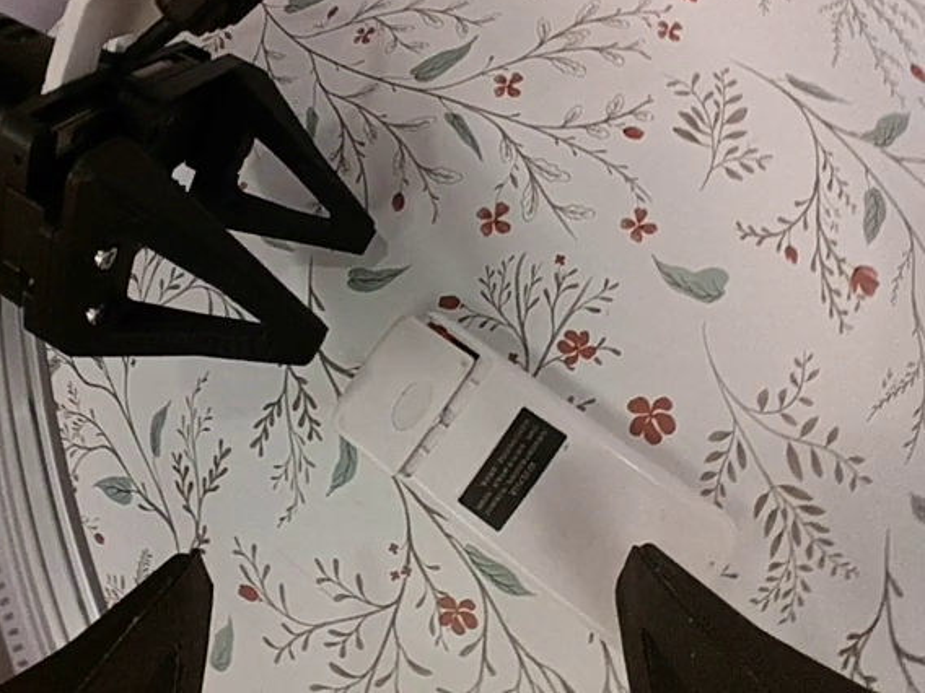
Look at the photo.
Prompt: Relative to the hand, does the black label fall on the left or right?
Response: right

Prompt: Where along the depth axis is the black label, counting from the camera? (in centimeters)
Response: 17 cm

